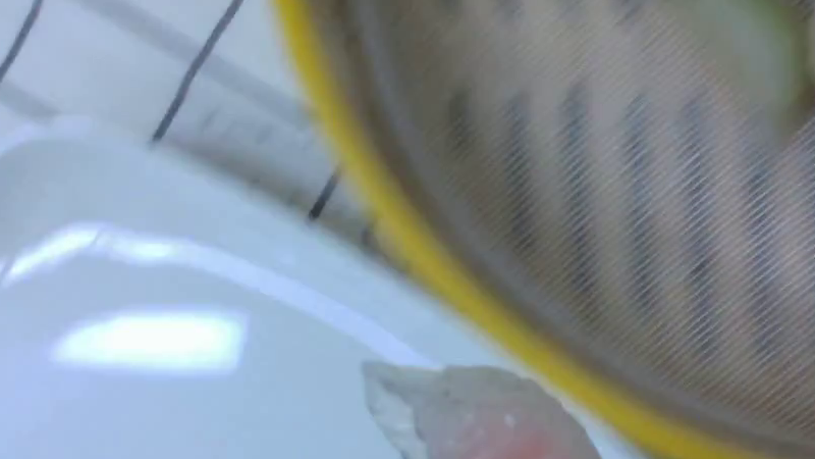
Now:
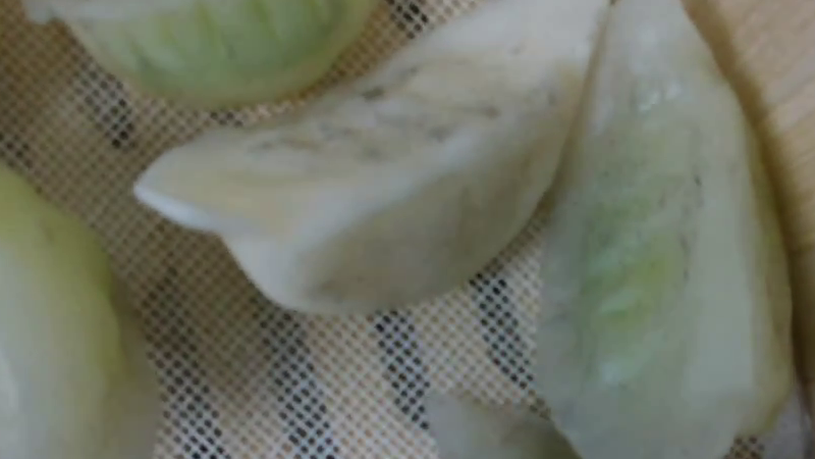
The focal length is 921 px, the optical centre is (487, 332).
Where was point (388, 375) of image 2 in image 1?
out of view
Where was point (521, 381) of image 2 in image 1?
out of view
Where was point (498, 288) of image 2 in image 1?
out of view
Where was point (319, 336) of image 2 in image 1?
out of view
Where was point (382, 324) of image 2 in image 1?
out of view
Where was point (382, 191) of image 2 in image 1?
out of view
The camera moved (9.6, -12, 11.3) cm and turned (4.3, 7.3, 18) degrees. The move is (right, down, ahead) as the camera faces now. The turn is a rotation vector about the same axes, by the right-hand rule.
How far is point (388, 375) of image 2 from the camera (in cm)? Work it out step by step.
In image 1: out of view, so can't triangulate
Estimated depth ≈ 12.2 cm
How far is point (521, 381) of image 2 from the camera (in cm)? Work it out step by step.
In image 1: out of view, so can't triangulate
Estimated depth ≈ 12.2 cm
